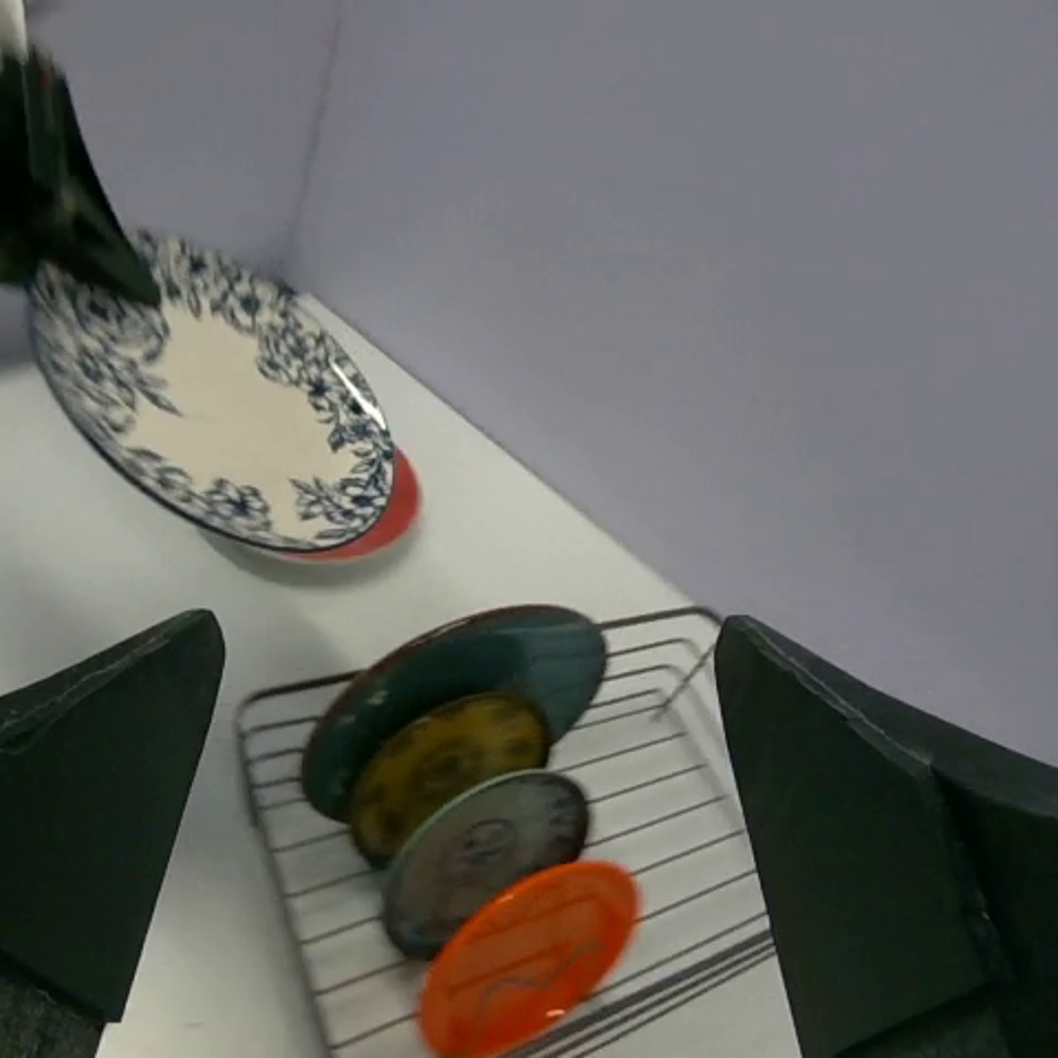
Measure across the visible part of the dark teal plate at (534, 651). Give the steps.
True span ≈ 19.8 cm
Edge pixels: (302, 758), (605, 642)
Apparent span = √((605 - 302)² + (758 - 642)²) = 324 px
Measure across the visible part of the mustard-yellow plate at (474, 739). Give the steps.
True span ≈ 13.7 cm
Edge pixels: (351, 822), (537, 707)
Apparent span = √((537 - 351)² + (822 - 707)²) = 219 px
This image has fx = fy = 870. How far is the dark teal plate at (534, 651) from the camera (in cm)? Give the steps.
Depth = focal length · true span / apparent span = 870 · 19.8 / 324 = 53.2 cm
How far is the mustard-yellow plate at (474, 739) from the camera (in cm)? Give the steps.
Depth = focal length · true span / apparent span = 870 · 13.7 / 219 = 54.4 cm
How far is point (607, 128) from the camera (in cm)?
75.4
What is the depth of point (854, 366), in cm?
70.4
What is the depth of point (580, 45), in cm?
73.9
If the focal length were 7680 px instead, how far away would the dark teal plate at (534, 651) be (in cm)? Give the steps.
Depth = focal length · true span / apparent span = 7680 · 19.8 / 324 = 469.3 cm
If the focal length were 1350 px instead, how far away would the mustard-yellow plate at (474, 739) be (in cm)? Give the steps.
Depth = focal length · true span / apparent span = 1350 · 13.7 / 219 = 84.5 cm
